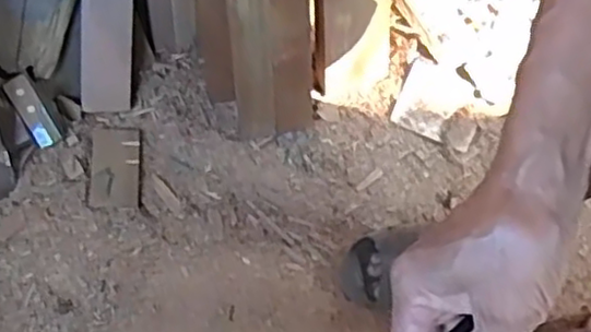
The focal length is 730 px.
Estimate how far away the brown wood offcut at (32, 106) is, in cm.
116.2
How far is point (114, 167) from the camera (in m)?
1.162
